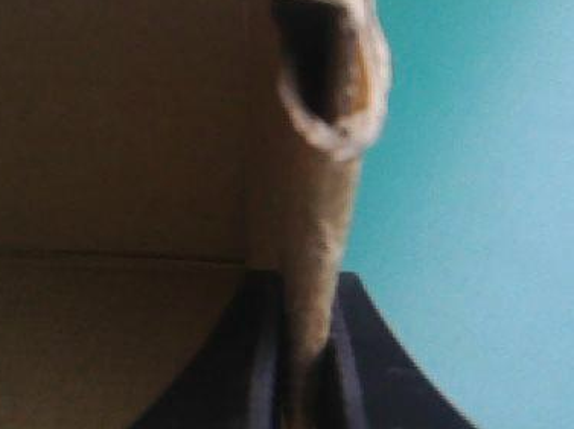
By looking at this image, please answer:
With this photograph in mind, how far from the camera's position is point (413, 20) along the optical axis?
0.343 m

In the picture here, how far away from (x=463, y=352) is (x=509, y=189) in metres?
0.071

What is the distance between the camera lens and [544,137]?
30.5 cm

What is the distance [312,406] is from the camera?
10.6 centimetres

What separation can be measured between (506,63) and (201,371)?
0.274 meters

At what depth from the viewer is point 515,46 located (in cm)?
33.4

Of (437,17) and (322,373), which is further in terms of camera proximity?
(437,17)

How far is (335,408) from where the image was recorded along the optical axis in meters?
0.088

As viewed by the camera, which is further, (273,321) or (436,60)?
(436,60)

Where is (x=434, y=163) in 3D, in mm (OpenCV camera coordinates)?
(58, -20, 297)

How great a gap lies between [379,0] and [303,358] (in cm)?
27.9

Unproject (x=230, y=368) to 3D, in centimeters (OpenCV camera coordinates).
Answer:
(-0.7, 1.8, 9.1)

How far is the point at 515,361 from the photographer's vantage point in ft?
0.834

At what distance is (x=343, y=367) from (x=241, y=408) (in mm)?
15

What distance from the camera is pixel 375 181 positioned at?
29.1 cm

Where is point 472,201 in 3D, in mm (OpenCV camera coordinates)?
(71, -5, 288)

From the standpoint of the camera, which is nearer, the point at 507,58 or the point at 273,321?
the point at 273,321

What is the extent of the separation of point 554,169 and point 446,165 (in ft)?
0.139

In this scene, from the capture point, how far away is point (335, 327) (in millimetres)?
100

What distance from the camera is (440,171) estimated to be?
0.967 ft

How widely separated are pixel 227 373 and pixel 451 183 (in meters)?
0.216
